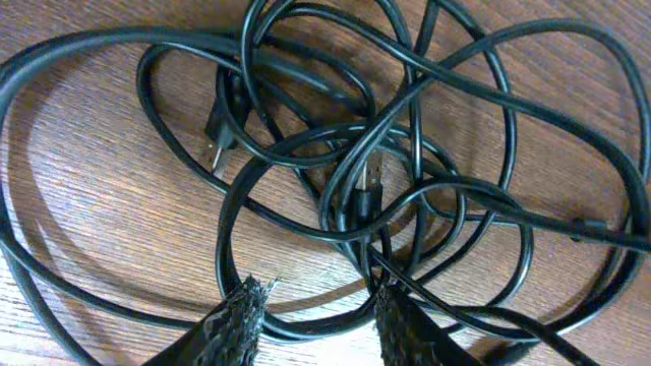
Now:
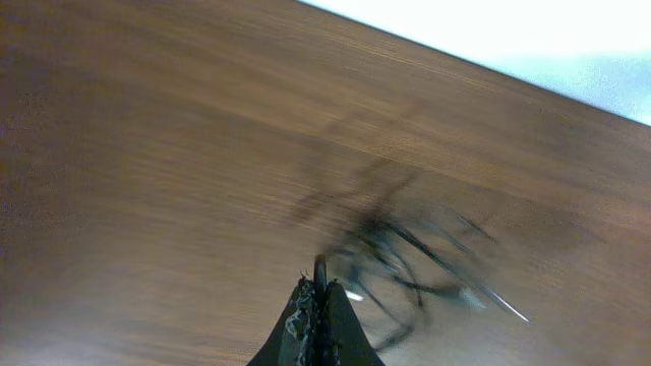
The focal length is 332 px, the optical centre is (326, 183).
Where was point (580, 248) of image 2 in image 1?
out of view
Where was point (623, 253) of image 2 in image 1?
out of view
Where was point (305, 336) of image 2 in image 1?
on the gripper
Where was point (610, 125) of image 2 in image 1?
out of view
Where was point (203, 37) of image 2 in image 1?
out of view
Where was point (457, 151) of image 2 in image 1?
out of view
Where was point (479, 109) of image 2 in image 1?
out of view
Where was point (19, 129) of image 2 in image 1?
out of view
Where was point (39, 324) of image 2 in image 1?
out of view
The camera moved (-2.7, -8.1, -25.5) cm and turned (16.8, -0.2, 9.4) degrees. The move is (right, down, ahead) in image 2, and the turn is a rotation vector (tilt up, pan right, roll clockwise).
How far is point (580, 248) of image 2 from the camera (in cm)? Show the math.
Same point in image 1: out of view, so can't triangulate
Depth ~ 42.9 cm
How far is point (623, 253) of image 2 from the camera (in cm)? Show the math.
Same point in image 1: out of view, so can't triangulate
Depth ~ 44.0 cm
